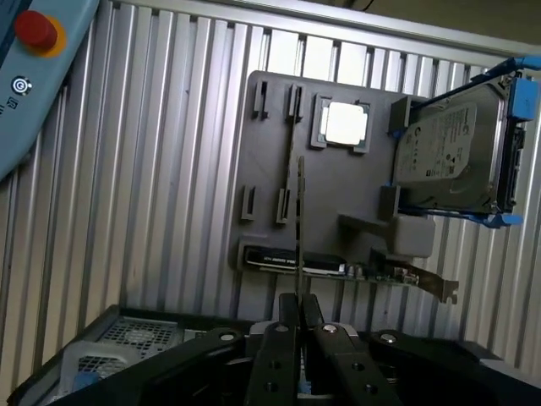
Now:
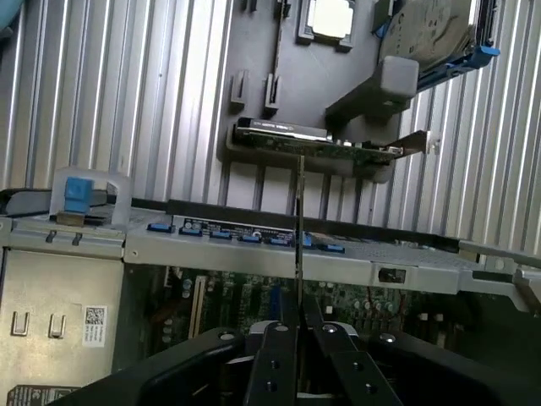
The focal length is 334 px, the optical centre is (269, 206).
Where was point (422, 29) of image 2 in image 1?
[439, 157]
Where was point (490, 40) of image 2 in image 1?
[512, 199]
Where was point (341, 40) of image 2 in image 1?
[355, 146]
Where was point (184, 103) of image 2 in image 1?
[195, 214]
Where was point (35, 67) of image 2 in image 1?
[51, 185]
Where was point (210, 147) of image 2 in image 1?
[221, 256]
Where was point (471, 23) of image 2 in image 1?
[491, 182]
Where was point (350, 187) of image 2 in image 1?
[364, 291]
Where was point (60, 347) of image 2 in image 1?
out of view
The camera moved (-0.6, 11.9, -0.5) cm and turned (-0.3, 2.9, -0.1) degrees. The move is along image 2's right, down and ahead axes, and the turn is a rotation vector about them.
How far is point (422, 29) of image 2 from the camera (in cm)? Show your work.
In image 1: (439, 157)
Lens distortion: small
Without the rotation = (439, 157) rotated by (0.3, -2.9, 0.1) degrees = (418, 157)
Shift in y = 157 - 29 = 128 px
Pixels from centre = 157 - 206 = -49 px
Depth = (focal length * move down - pixels from centre * move ahead) / shift = (334 * 11.9 - (-49) * (-0.5)) / 128 = (3974.6 - 24.5) / 128 = 3950.1 / 128 = 30.9 cm
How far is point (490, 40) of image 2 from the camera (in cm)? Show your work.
In image 1: (512, 199)
Lens distortion: small
Without the rotation = (512, 199) rotated by (0.3, -2.9, 0.1) degrees = (487, 198)
Shift in y = 198 - 40 = 158 px
Pixels from centre = 198 - 206 = -8 px
Depth = (focal length * move down - pixels from centre * move ahead) / shift = (334 * 11.9 - (-8) * (-0.5)) / 158 = (3974.6 - 4) / 158 = 3970.6 / 158 = 25.1 cm
